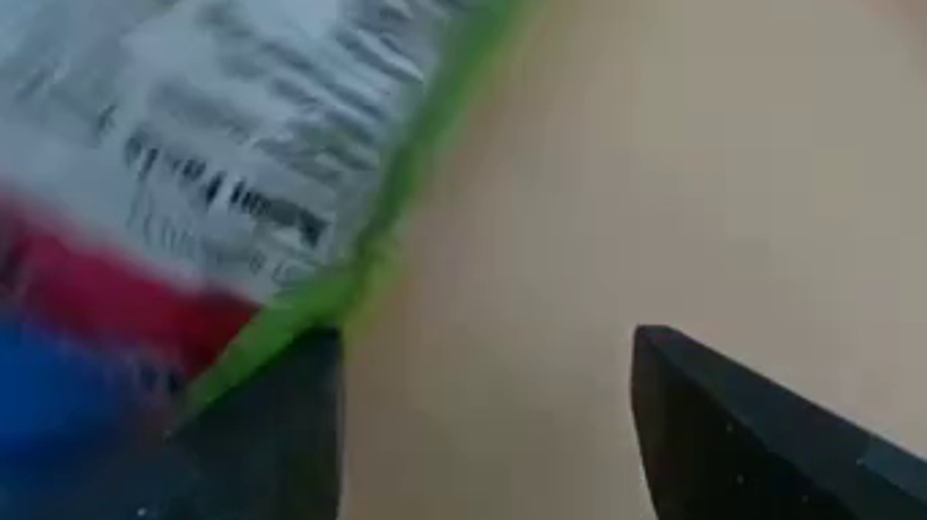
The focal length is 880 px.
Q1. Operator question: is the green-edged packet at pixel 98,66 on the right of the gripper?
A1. no

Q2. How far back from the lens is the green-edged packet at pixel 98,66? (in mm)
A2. 113

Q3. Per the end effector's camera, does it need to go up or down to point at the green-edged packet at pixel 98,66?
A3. up

